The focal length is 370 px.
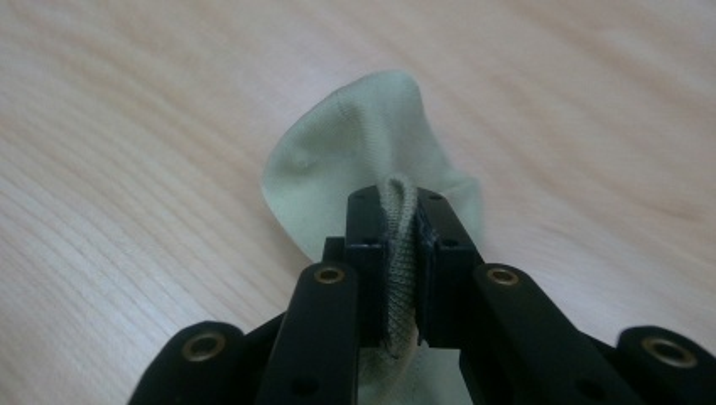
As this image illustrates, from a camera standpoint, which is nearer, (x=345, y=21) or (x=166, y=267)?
(x=166, y=267)

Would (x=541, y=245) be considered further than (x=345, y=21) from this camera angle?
No

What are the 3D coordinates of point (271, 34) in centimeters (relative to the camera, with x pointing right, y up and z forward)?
(-3.9, 7.5, 16.4)

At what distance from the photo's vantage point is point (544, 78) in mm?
162

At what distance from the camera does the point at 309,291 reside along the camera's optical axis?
0.07m

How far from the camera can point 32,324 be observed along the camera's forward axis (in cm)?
12.4

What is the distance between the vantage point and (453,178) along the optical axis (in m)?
0.14

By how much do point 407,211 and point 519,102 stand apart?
9.7 centimetres

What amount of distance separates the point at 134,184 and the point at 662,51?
237 mm

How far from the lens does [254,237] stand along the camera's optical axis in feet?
0.45

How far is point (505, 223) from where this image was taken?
0.14 m

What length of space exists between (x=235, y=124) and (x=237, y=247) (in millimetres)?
51

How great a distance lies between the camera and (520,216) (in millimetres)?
142

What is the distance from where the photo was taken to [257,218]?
5.43 inches

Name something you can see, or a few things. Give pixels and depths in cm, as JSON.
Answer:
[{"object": "pale green sock", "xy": [363, 144], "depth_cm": 10.5}]

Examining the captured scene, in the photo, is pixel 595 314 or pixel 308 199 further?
pixel 595 314

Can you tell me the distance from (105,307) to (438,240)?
0.12 m

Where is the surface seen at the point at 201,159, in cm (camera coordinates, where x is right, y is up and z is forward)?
(-6.1, 1.7, 14.4)
